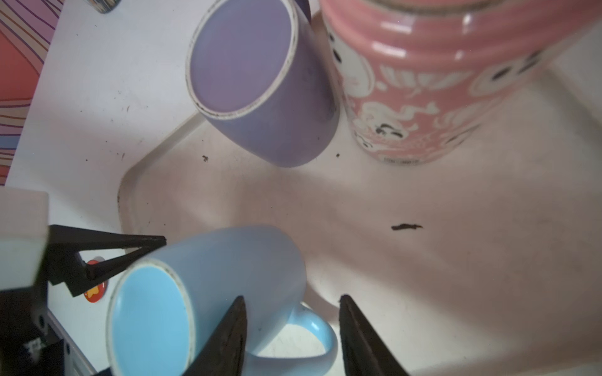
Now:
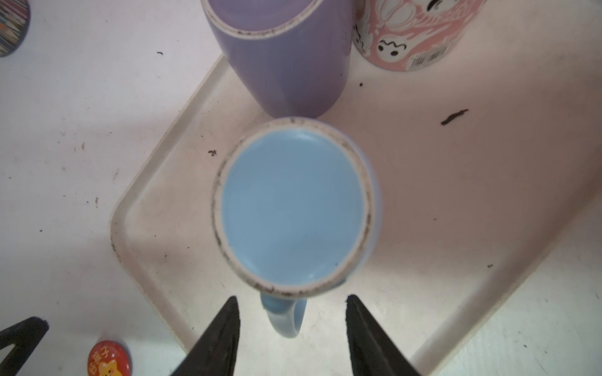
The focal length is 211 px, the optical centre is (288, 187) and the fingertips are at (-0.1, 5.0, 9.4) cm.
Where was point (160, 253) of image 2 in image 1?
[146, 219]
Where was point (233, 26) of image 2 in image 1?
[201, 102]
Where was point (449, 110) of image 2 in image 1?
[404, 219]
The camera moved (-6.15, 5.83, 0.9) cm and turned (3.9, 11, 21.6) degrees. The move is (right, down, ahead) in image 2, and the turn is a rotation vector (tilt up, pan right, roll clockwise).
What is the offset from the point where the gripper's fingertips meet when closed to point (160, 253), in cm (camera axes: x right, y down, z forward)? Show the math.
In image 1: (146, 219)
Lens distortion: small
Corrected for the turn = (146, 219) rotated by (-3.9, -11, -21.6) degrees = (105, 308)
Parallax in x = 105 − 160 = -55 px
Pixels from centre = 105 − 288 = -183 px
Depth = (focal length × move right − pixels from centre × move ahead) ÷ parallax = (211 × (-6.15) − (-183) × 0.9) ÷ (-55) = (-1297.65 − (-164.7)) ÷ (-55) = -1132.95 ÷ (-55) = 20.6 cm
Right of the camera ≈ -12.5 cm
Down from the camera ≈ 6.1 cm
Offset = (right, down, depth) − fingertips = (-12.5, 6.1, 20.6) − (-0.1, 5.0, 9.4) = (-12.4, 1.1, 11.2) cm
Between the fingers? no
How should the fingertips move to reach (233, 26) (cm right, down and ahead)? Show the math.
In image 1: (201, 102)
Lens distortion: small
Corrected for the turn = (201, 102) rotated by (-3.9, -11, -21.6) degrees = (126, 158)
Parallax in y = 158 − 26 = 132 px
Pixels from centre = 158 − 187 = -29 px
Depth = (focal length × move down − pixels from centre × move ahead) ÷ parallax = (211 × 5.83 − (-29) × 0.9) ÷ 132 = (1230.13 − (-26.1)) ÷ 132 = 1256.23 ÷ 132 = 9.5 cm
Right of the camera ≈ -2.5 cm
Down from the camera ≈ -6.8 cm
Offset = (right, down, depth) − fingertips = (-2.5, -6.8, 9.5) − (-0.1, 5.0, 9.4) = (-2.4, -11.8, 0.1) cm
Between the fingers? no
